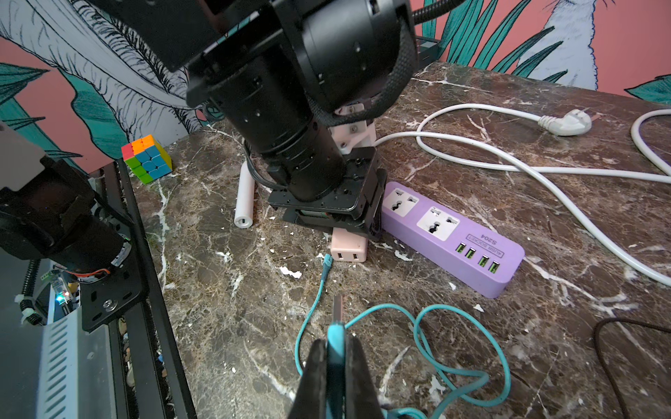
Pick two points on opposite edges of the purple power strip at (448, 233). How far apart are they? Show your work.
Physical size ≈ 5.6 cm
Edge pixels: (433, 262), (458, 214)
Size in the image = √((458 − 433)² + (262 − 214)²) = 54 px
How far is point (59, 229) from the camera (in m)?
0.262
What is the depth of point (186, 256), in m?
0.329
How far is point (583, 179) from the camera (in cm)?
29.7
